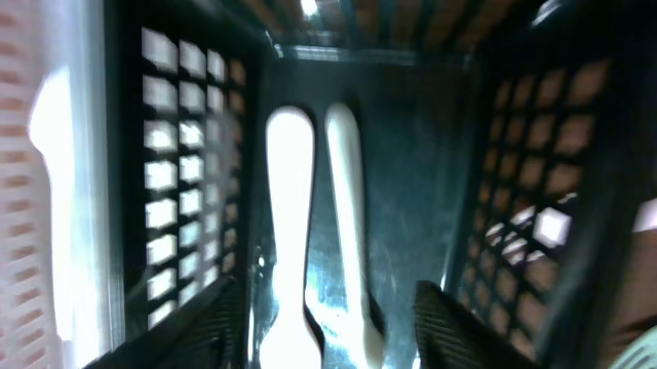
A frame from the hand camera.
Q: Vertically, in the gripper's view, how far is the white spoon near x=291, y=350 from the jaws' center line?
A: down by 87 millimeters
Q: Distance the end effector must still advance to come level with the white spoon near x=291, y=350?
A: about 55 millimeters
Q: Compared with the jaws, is the white spoon near x=291, y=350 on the left or the right?
A: left
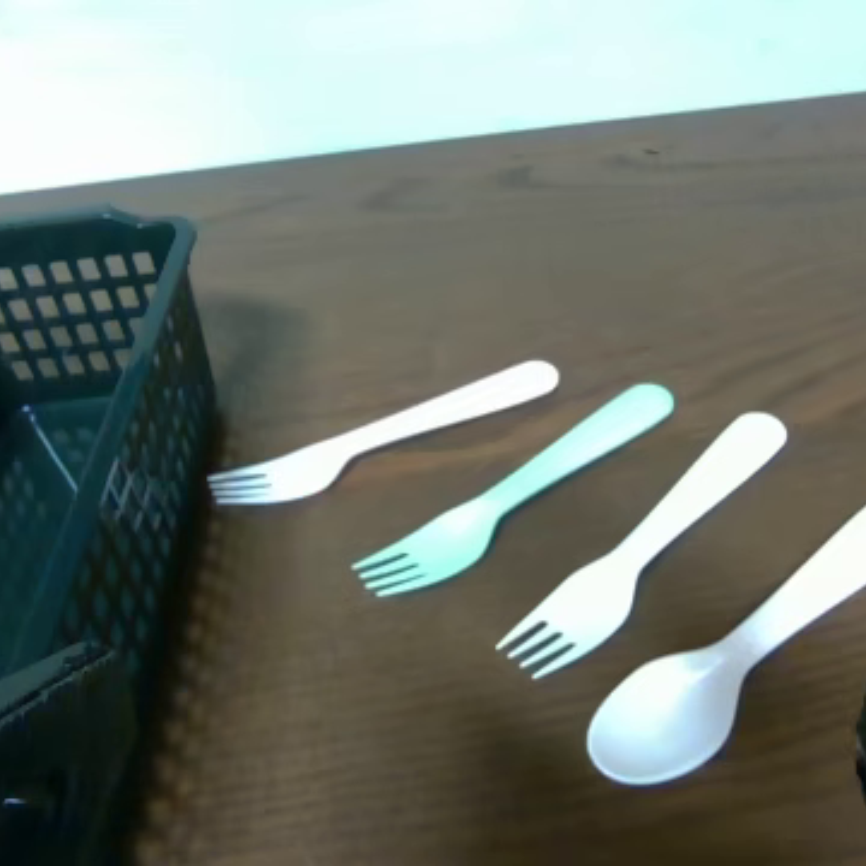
Q: Vertically, in the gripper's view, how far is the spoon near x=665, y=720 from the jaws' center line?
A: down by 108 millimeters
Q: Distance the end effector must still advance to come level with the white fork near x=578, y=617?
A: about 146 millimeters
Q: Compared with the jaws, is the white fork near x=578, y=617 on the left or the right?
A: right
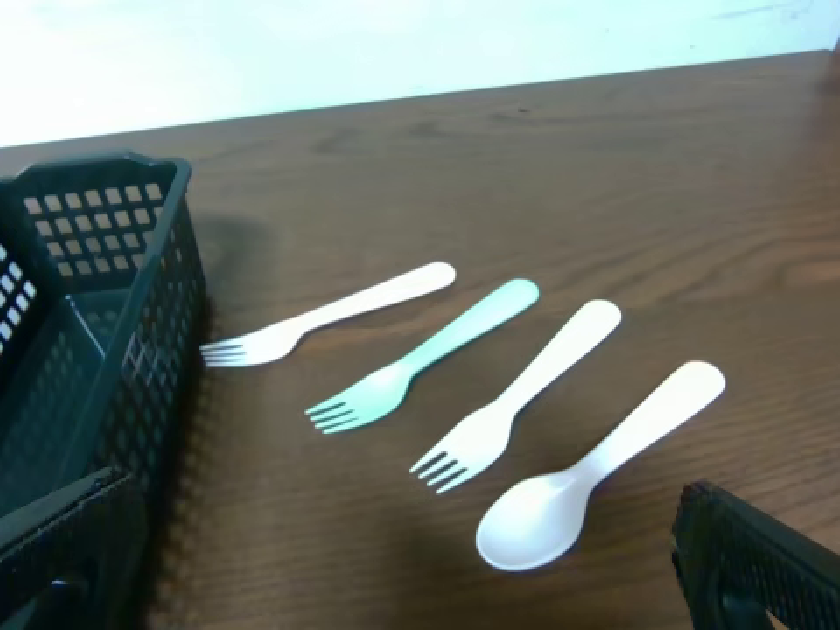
Q: Vertically, in the gripper's view, how far is the spoon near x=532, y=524 from the jaws' center line?
A: down by 108 millimeters
Q: Distance the end effector must still advance to come level with the spoon?
A: about 108 millimeters
Q: Compared with the jaws, is the black basket near x=27, y=326 on the left or the right?
A: left
